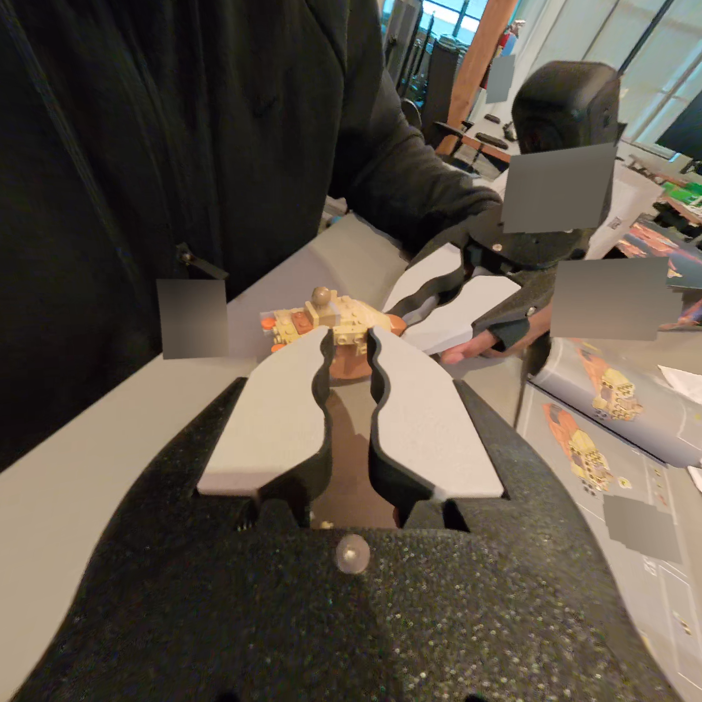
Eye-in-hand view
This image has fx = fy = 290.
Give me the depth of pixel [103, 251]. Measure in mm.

161 mm

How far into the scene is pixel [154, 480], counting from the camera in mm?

64 mm

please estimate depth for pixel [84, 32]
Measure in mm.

132 mm

